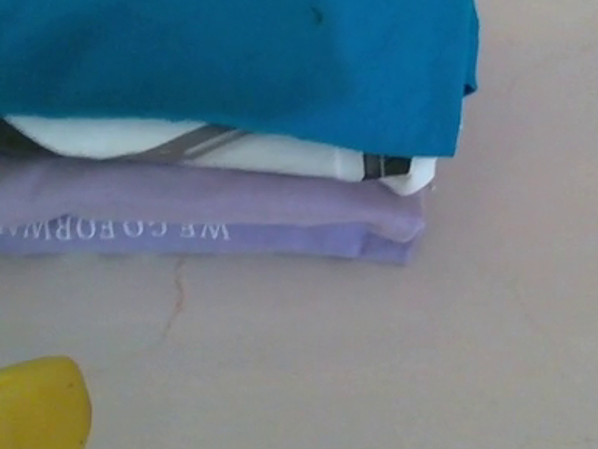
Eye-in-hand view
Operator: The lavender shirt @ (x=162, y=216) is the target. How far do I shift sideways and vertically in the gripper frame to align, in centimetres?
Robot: Left 7.9 centimetres; down 3.9 centimetres
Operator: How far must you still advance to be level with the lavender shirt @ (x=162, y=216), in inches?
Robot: 4.5 inches
